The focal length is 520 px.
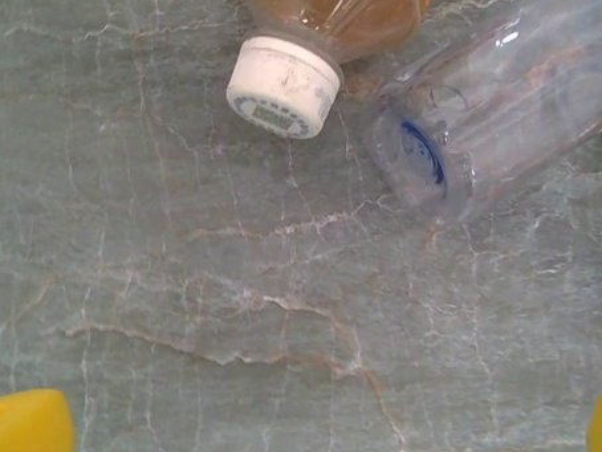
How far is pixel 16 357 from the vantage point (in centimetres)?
16.5

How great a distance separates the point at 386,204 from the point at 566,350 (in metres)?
0.094

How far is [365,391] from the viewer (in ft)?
0.605

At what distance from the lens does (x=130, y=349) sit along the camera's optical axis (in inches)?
6.73

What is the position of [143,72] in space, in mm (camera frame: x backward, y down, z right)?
(-179, -52, -53)

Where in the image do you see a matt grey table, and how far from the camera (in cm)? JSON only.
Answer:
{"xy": [210, 301], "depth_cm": 17.7}

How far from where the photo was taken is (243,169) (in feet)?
0.600

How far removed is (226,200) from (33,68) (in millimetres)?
75

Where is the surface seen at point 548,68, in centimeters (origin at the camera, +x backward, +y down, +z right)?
(-15.0, -4.7, 7.3)

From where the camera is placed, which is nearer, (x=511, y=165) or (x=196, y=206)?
(x=511, y=165)

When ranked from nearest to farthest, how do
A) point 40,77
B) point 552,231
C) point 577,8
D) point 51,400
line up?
point 51,400
point 577,8
point 40,77
point 552,231

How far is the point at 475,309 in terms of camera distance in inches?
7.68

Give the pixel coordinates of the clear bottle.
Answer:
(528, 76)

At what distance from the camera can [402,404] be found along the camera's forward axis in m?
0.187

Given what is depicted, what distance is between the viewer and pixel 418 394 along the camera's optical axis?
18.8 cm

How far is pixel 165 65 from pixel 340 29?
0.068 metres

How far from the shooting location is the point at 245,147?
0.183m

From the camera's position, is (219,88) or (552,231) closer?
(219,88)
